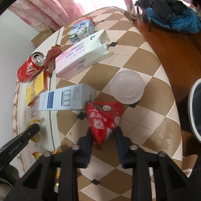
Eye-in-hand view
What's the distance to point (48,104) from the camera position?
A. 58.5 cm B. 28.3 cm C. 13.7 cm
C

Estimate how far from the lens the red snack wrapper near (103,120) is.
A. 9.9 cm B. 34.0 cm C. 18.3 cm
A

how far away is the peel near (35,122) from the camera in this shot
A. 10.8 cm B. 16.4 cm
B

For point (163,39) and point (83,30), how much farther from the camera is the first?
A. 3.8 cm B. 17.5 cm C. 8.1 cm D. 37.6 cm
D

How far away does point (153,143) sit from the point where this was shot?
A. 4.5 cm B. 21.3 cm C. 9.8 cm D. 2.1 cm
C

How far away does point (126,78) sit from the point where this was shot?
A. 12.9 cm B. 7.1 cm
A

